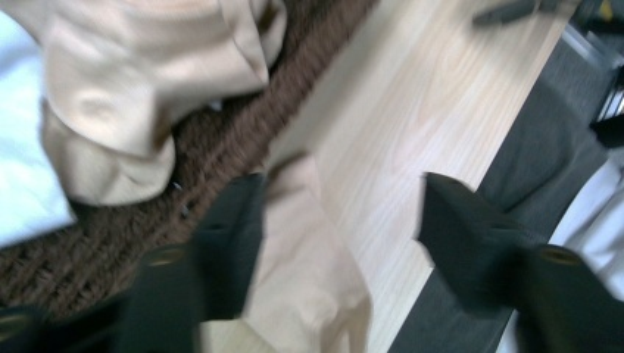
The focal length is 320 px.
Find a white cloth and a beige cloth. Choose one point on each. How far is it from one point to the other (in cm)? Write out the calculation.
White cloth: pixel (36, 212), depth ≈ 15.8 cm
Beige cloth: pixel (146, 58), depth ≈ 14.6 cm
Offset across the image ≈ 9.5 cm
Depth offset = 15.8 - 14.6 = 1.2 cm
Straight-line distance = sqrt(offset across the image^2 + depth offset^2) = sqrt(9.5^2 + 1.2^2) = 9.6 cm
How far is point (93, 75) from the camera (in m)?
0.151
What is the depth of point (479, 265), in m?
0.072
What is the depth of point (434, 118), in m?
0.243
